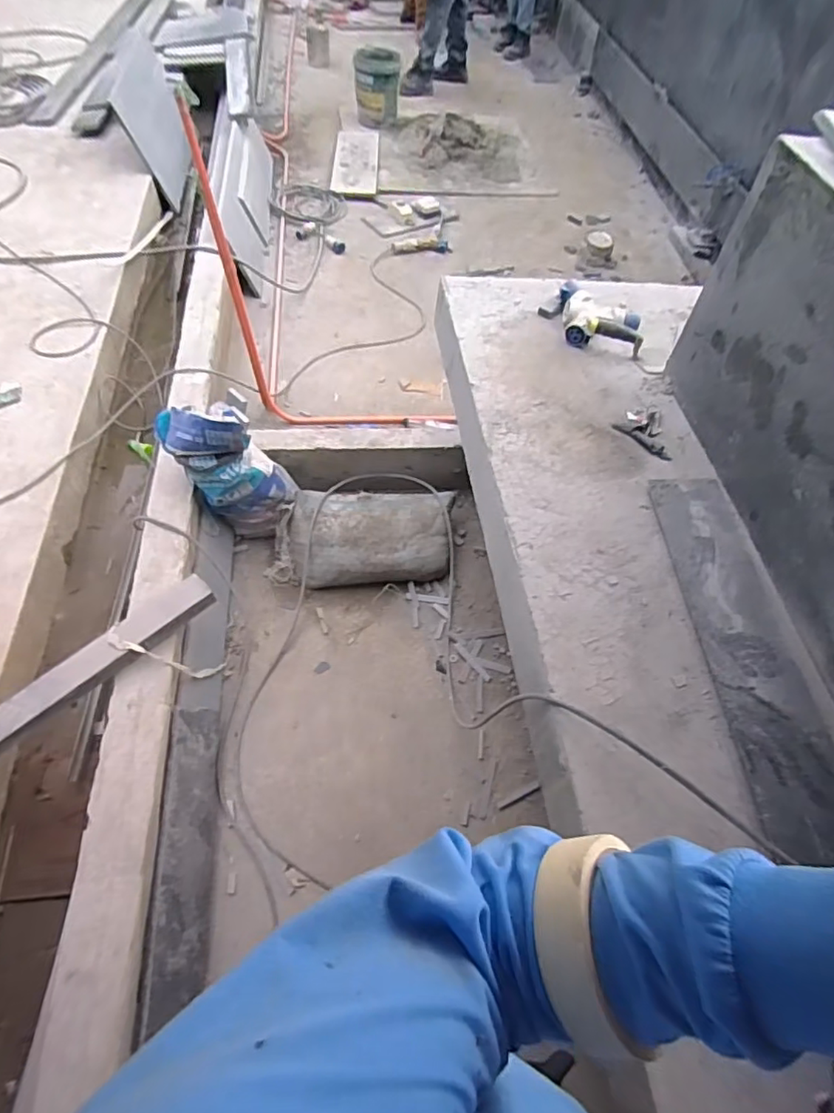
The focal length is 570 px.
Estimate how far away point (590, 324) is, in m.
1.35
